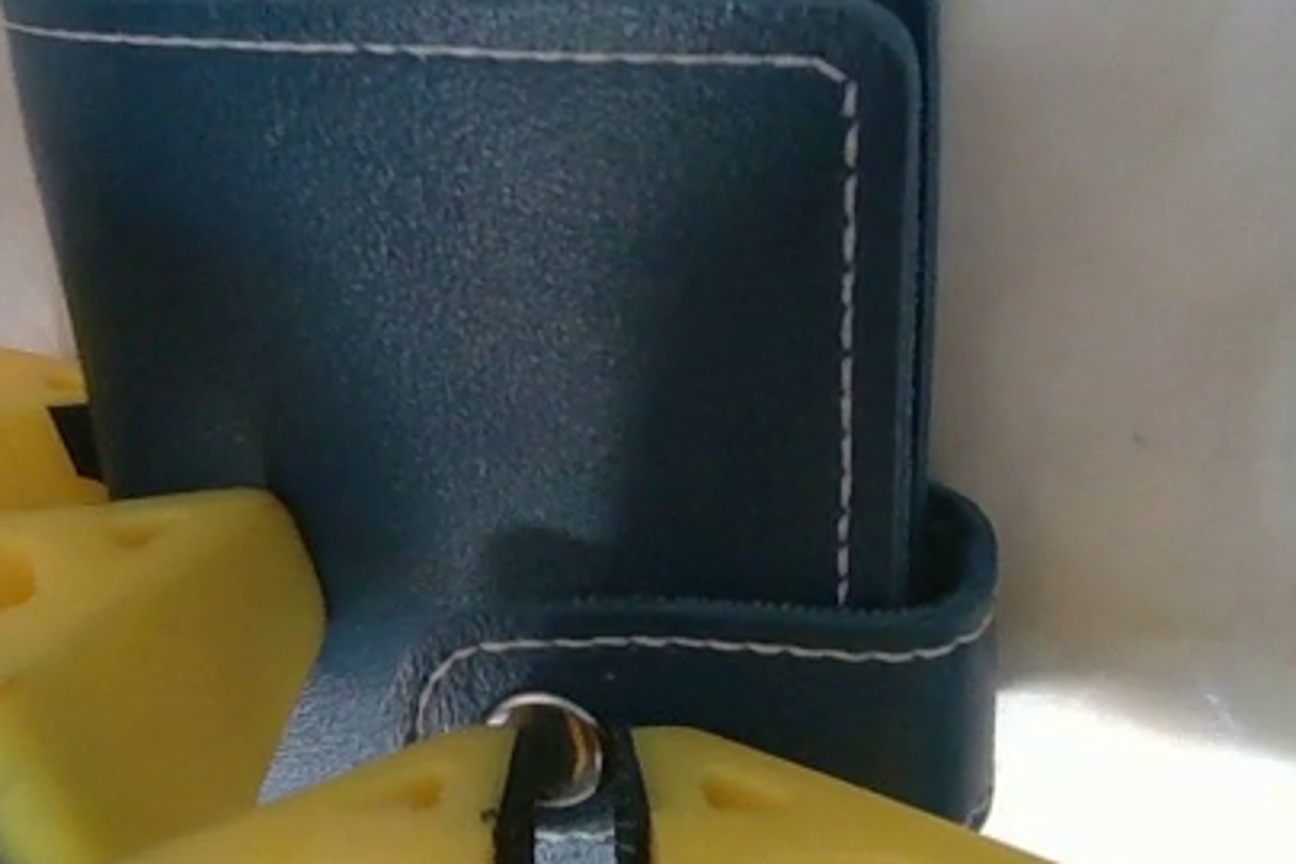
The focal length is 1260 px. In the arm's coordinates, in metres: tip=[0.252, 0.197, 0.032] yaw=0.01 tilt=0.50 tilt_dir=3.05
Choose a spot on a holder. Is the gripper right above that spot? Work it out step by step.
Holder: pixel (475, 299)
Spot straight below the gripper: (581, 782)
Error right in the image ≈ -0.012 m
Error up in the image ≈ 0.035 m
Image right, in the arm's axes = (cos(yaw), sin(yaw)) = (cos(0.01), sin(0.01)) = (1.000, 0.010)
Image up, in the arm's axes = (-sin(yaw), cos(yaw)) = (-0.010, 1.000)
Move = error right × image right + error up × image up = -0.012 × (1.000, 0.010) + 0.035 × (-0.010, 1.000) = (-0.012, 0.035) m
New position = tip + move = (0.252, 0.197) + (-0.012, 0.035) = (0.240, 0.232) m
Length of the move = √((-0.012)² + 0.035²) = 0.037 m
Lined up (within 0.02 m)? 0.037 ≥ 0.02, so no
